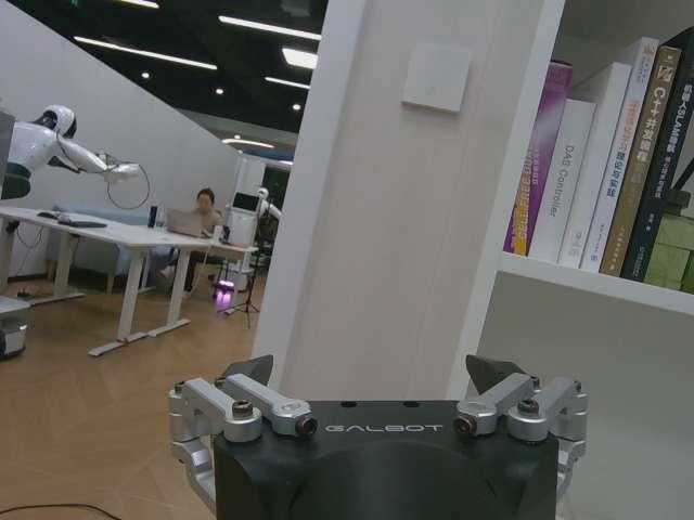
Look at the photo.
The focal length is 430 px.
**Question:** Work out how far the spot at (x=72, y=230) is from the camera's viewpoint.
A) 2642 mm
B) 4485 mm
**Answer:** A) 2642 mm

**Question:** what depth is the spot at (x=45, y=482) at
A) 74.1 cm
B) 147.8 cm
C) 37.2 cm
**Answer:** B) 147.8 cm

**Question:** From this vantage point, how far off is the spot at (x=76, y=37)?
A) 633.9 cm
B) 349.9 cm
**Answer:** A) 633.9 cm

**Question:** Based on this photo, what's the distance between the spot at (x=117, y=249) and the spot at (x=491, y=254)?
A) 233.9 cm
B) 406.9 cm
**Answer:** B) 406.9 cm

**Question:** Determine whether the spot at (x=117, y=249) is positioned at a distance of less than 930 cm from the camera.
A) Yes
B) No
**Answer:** A) Yes

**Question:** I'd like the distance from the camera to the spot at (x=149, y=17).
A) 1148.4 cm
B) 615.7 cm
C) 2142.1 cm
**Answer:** B) 615.7 cm

